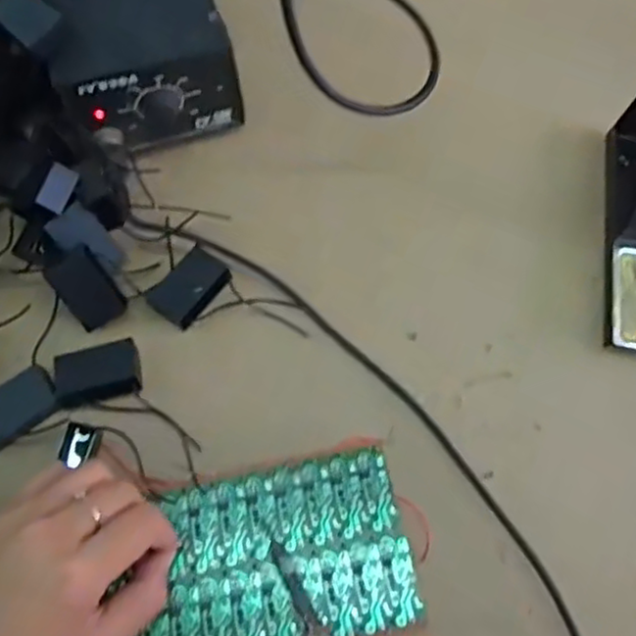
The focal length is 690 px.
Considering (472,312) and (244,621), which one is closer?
(244,621)

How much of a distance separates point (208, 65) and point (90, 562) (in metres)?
0.29

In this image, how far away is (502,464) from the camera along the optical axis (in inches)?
16.94

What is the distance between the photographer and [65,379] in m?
0.41

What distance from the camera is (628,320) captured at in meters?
0.44

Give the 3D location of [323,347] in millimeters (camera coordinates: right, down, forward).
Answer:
(3, 17, 446)

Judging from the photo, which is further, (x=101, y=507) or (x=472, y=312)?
(x=472, y=312)

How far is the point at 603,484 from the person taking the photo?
0.43 m

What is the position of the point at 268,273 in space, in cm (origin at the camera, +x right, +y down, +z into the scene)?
(-3.3, -3.0, 45.0)

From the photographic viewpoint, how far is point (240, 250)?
451 millimetres

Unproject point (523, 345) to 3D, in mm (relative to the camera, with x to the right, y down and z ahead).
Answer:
(131, 15, 453)

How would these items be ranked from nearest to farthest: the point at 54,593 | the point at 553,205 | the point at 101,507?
1. the point at 54,593
2. the point at 101,507
3. the point at 553,205

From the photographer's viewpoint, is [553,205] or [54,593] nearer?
[54,593]

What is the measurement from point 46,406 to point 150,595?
127mm

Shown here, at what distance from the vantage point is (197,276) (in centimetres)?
44.1

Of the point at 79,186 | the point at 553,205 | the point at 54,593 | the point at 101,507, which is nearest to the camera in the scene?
the point at 54,593

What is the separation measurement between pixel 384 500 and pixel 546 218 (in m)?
0.22

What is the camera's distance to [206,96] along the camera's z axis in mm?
445

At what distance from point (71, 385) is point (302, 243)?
169 mm

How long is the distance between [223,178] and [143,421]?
0.551 ft

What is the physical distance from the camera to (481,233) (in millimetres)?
474

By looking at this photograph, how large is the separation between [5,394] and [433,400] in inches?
10.17

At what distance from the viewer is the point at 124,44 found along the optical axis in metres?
0.41
